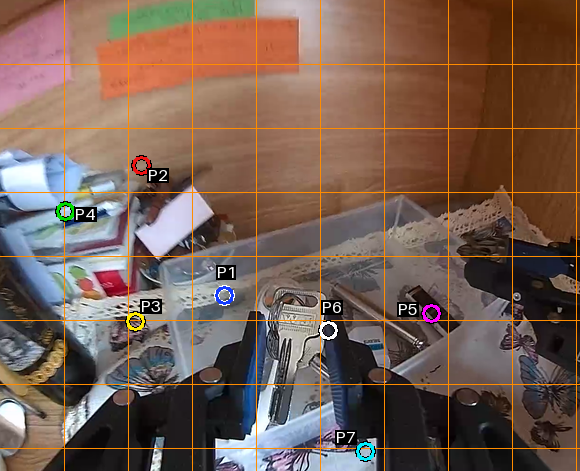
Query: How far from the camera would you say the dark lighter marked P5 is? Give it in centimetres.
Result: About 25.1 cm
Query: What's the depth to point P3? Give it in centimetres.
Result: About 23.4 cm
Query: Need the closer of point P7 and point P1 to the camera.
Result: Point P7
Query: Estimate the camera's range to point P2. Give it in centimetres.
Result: About 28.1 cm
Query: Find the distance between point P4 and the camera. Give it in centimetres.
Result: About 18.8 cm
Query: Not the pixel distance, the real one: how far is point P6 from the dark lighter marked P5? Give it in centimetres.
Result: About 19.4 cm
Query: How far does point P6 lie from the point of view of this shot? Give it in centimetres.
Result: About 10.6 cm
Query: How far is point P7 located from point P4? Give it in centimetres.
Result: About 29.9 cm
